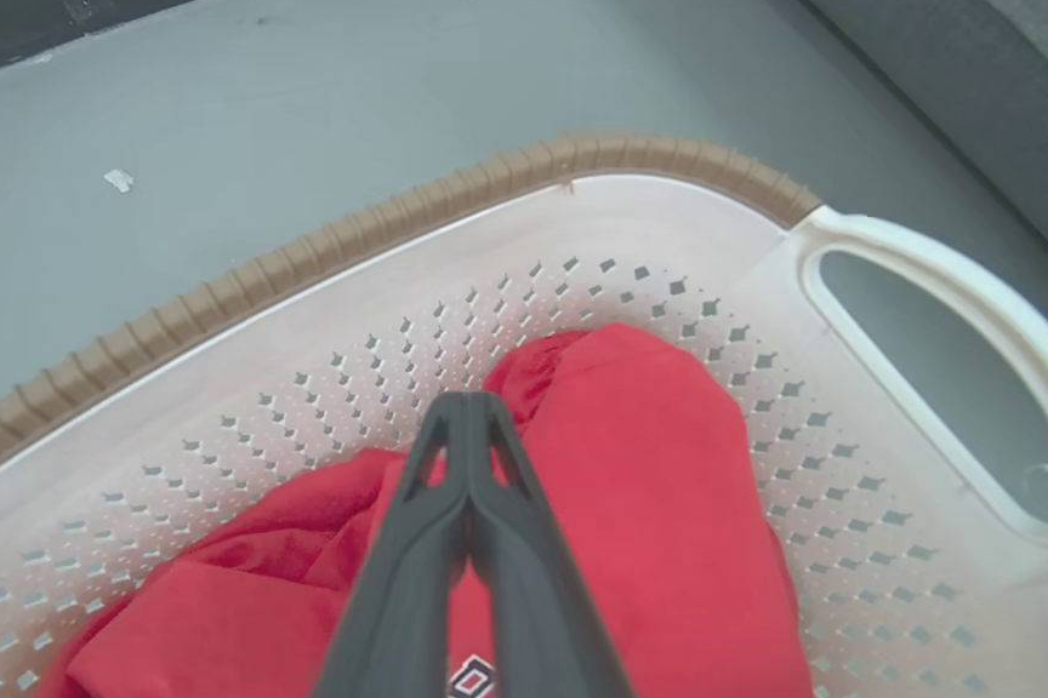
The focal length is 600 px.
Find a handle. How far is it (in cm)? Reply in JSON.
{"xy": [886, 244], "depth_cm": 15.0}
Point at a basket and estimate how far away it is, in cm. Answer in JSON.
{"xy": [998, 656], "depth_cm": 15.9}
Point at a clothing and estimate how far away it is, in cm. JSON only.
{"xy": [174, 690], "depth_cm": 14.9}
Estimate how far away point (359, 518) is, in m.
0.211
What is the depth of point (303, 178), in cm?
33.9
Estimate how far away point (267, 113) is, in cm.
35.4
